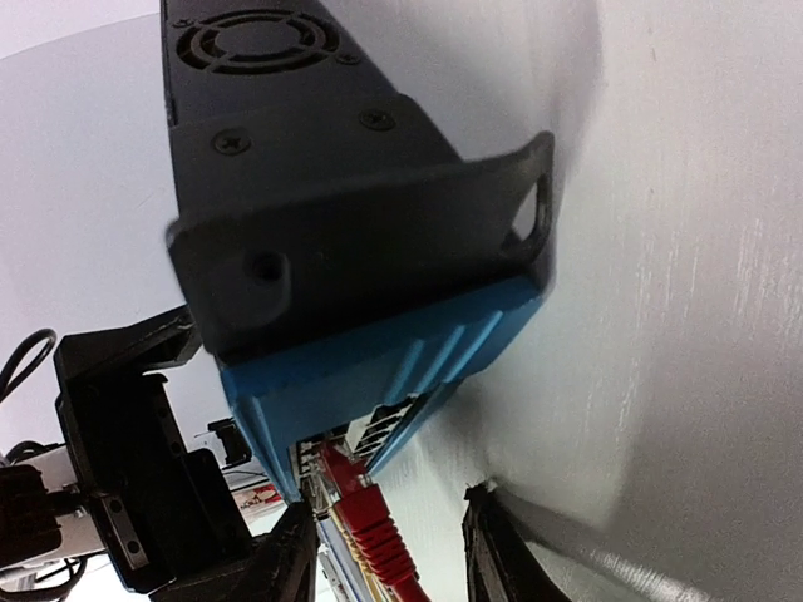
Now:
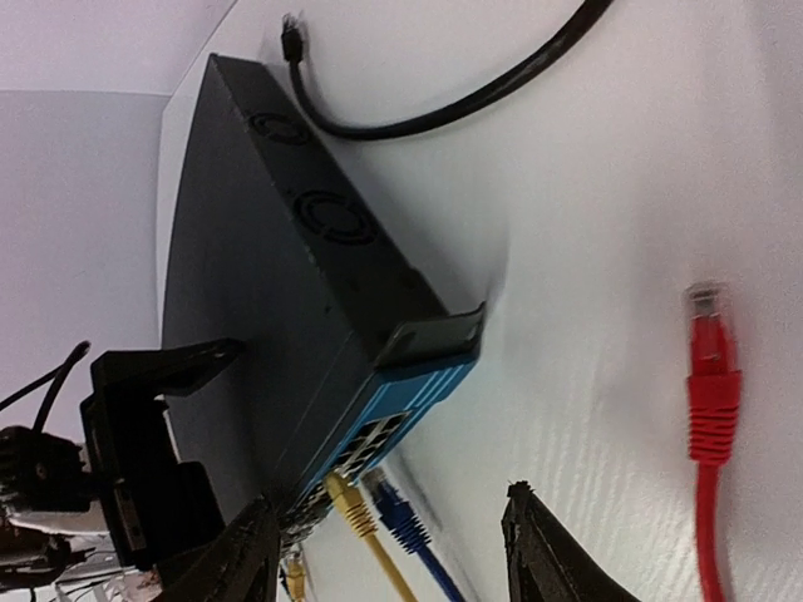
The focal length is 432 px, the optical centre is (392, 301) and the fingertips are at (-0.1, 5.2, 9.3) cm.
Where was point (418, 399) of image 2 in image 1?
[409, 385]
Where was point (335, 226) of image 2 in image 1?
[247, 51]
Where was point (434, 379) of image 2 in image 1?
[426, 352]
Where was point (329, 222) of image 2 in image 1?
[237, 48]
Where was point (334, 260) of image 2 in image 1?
[215, 104]
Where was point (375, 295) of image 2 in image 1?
[284, 153]
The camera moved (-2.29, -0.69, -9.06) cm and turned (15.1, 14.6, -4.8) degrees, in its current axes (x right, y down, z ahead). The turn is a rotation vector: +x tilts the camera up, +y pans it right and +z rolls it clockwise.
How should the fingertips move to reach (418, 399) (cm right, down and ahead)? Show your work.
Match in image 1: (409, 385)
Lens distortion: small
With the camera's turn undone = (409, 385) rotated by (-15.1, -14.6, 4.8) degrees = (280, 514)
Shift in x = 280 - 418 = -138 px
Pixels from centre = 280 - 392 = -112 px
Depth = (focal length * move right - pixels from centre * move ahead) / shift = (432 * (-2.29) - (-112) * (-9.06)) / (-138) = (-989.28 - 1014.72) / (-138) = -2004 / (-138) = 14.5 cm
Right of the camera = (x - centre x) * depth / focal length = (418 - 392) * 14.5 / 432 = 0.9 cm
Down from the camera = (y - centre y) * depth / focal length = (399 - 301) * 14.5 / 432 = 3.3 cm
From the fingertips = (right, down, depth) - fingertips = (0.9, 3.3, 14.5) - (-0.1, 5.2, 9.3) = (1.0, -1.9, 5.2) cm
If I closed now, would that point be between the fingertips? no
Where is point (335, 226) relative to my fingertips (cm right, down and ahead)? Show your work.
Match in image 1: (247, 51)
Lens distortion: large, but it has little effect on this depth
With the camera's turn undone = (247, 51) rotated by (-15.1, -14.6, 4.8) degrees = (154, 152)
Shift in x = 154 - 335 = -181 px
Pixels from centre = 154 - 392 = -238 px
Depth = (focal length * move right - pixels from centre * move ahead) / shift = (432 * (-2.29) - (-238) * (-9.06)) / (-181) = (-989.28 - 2156.28) / (-181) = -3145.56 / (-181) = 17.4 cm
Right of the camera = (x - centre x) * depth / focal length = (335 - 392) * 17.4 / 432 = -2.3 cm
Down from the camera = (y - centre y) * depth / focal length = (226 - 301) * 17.4 / 432 = -3.0 cm
From the fingertips = (right, down, depth) - fingertips = (-2.3, -3.0, 17.4) - (-0.1, 5.2, 9.3) = (-2.2, -8.2, 8.1) cm
If I closed now, would that point be between the fingertips? no
